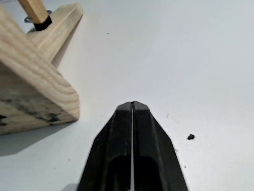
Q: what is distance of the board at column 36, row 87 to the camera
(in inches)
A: roughly 2.6 in
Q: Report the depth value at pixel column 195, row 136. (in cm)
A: roughly 8.8 cm
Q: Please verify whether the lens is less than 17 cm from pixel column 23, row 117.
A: yes
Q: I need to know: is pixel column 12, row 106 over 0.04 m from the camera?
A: yes
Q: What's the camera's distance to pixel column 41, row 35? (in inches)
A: roughly 5.4 in
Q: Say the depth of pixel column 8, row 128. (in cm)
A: roughly 9.5 cm
